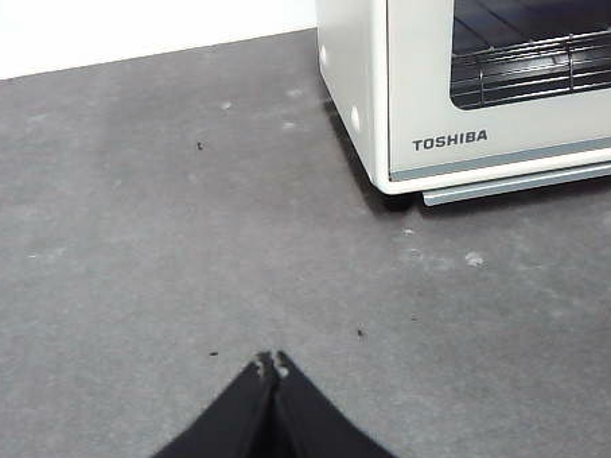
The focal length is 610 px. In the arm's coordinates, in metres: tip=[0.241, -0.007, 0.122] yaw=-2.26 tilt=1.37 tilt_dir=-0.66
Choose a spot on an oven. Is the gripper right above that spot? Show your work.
Oven: at (423, 74)
Going straight down, the gripper lands: below the image
Error right in the image ≈ 0.077 m
Error up in the image ≈ 0.228 m
Image right, in the arm's axes = (cos(yaw), sin(yaw)) = (cos(-2.26), sin(-2.26)) = (-0.636, -0.772)
Image up, in the arm's axes = (-sin(yaw), cos(yaw)) = (0.772, -0.636)
Move = error right × image right + error up × image up = 0.077 × (-0.636, -0.772) + 0.228 × (0.772, -0.636) = (0.127, -0.204) m
New position = tip + move = (0.241, -0.007) + (0.127, -0.204) = (0.368, -0.211) m
Distance to move = √(0.127² + (-0.204)²) = 0.240 m
Lined up (within 0.02 m)? 0.240 ≥ 0.02, so no
